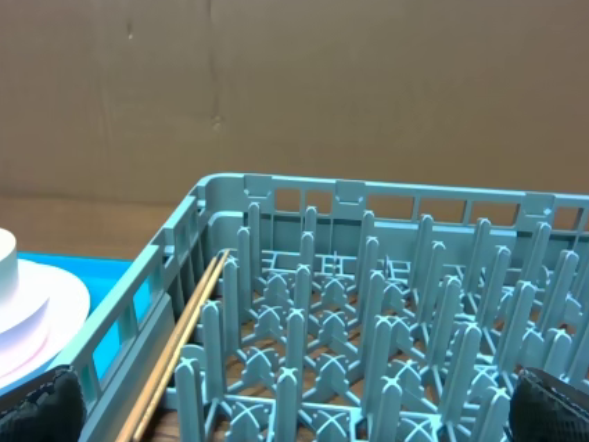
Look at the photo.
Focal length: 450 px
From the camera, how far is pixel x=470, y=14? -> ~506 millimeters
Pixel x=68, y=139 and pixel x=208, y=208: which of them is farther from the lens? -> pixel x=68, y=139
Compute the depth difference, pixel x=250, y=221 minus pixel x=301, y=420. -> ~148 millimeters
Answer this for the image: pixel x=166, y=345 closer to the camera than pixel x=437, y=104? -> yes
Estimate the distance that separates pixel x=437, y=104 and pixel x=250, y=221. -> ~282 millimeters
